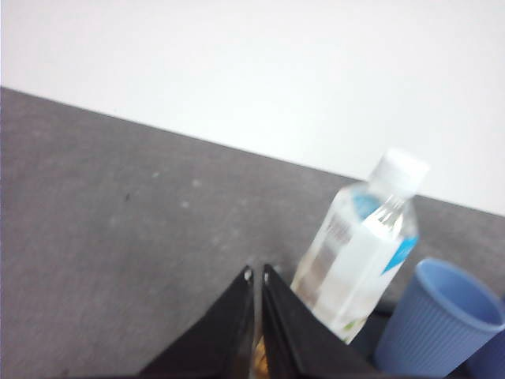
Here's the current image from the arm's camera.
- how wide would u say the white cap seen at (398,171) is
1. 1.4 cm
2. 0.7 cm
3. 2.9 cm
- 3.
- So how far away from us is the white cap seen at (398,171) in this picture?
1. 13.7 cm
2. 38.4 cm
3. 23.0 cm
- 3.
- depth of the bottle seen at (365,238)
1. 23.0 cm
2. 46.4 cm
- 1.
